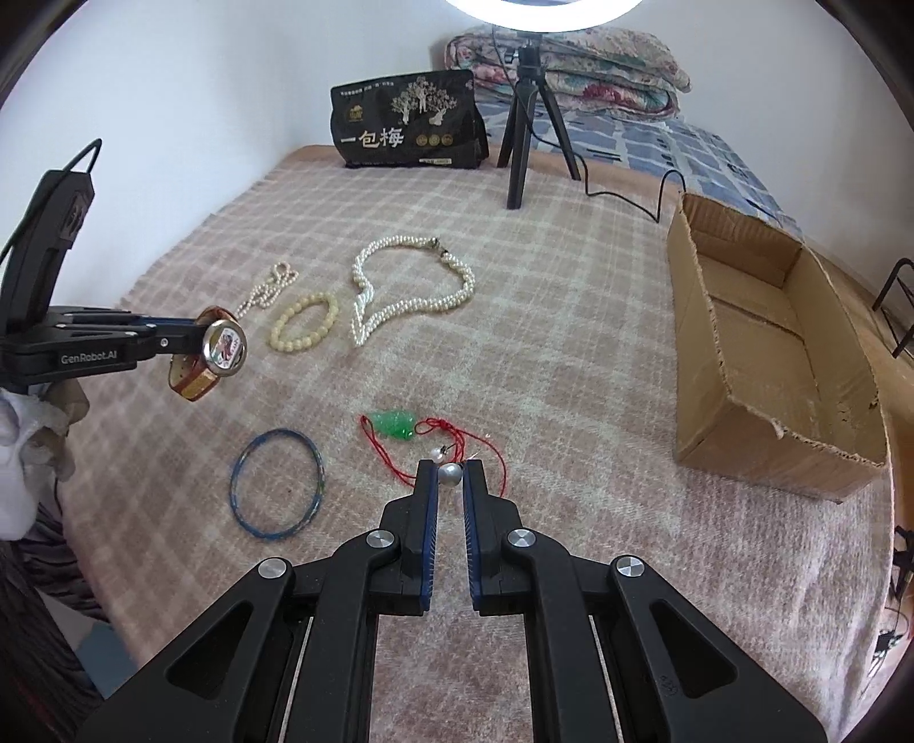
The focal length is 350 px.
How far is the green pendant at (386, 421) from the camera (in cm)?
20.9
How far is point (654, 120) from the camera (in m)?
0.699
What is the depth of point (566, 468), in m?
0.174
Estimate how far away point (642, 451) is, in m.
0.174
